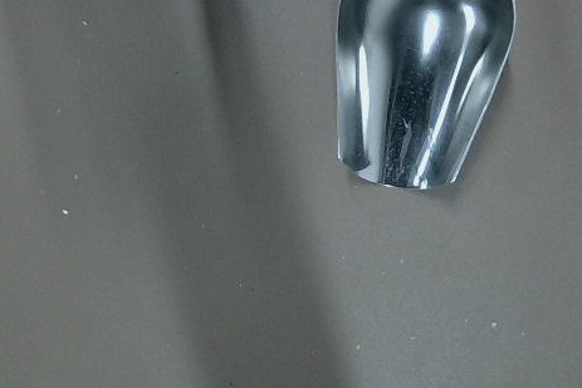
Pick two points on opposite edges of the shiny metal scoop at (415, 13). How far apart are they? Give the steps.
Actual span ≈ 9.8 cm
Endpoints: (340, 4), (513, 26)
Span in pixels = sqrt((513 - 340)^2 + (26 - 4)^2) = 174 px
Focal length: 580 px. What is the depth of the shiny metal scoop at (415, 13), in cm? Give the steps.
Distance from the camera = focal length * actual span / span in pixels = 580 * 9.8 / 174 = 32.7 cm
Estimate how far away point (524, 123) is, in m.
0.353
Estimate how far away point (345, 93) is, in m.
0.338
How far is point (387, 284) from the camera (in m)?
0.359
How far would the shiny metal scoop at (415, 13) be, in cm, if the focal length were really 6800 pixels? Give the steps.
Distance from the camera = focal length * actual span / span in pixels = 6800 * 9.8 / 174 = 383.0 cm
